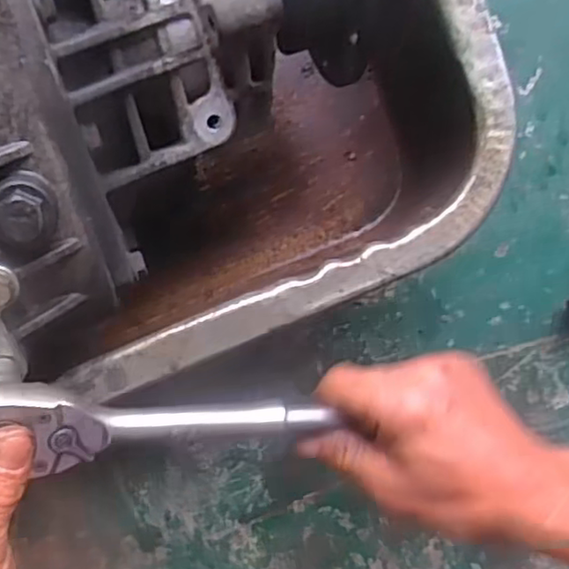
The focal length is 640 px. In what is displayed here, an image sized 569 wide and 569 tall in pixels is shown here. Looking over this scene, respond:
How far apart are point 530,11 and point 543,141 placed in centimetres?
8.1

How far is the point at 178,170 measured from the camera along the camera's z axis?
44.9 cm

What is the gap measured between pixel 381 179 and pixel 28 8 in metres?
0.257

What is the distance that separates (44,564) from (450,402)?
31.7cm

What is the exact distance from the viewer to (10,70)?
283 millimetres

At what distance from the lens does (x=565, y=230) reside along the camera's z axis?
0.489 m

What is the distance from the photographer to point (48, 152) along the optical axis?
0.981 ft

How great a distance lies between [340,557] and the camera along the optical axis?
0.459 meters

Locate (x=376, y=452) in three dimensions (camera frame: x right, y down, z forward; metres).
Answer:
(0.043, 0.085, 0.311)

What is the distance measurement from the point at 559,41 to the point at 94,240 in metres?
0.343

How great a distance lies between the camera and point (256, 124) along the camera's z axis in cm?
45.9

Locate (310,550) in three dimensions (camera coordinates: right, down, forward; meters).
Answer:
(0.018, 0.203, 0.456)

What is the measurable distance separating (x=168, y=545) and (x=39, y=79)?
1.053 ft

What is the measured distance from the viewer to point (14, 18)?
0.280 m

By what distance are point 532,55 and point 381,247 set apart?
0.679ft

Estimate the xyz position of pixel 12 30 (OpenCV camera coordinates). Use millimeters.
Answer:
(-117, -103, 280)

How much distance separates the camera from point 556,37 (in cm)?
49.0

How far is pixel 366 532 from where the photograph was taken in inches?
18.18
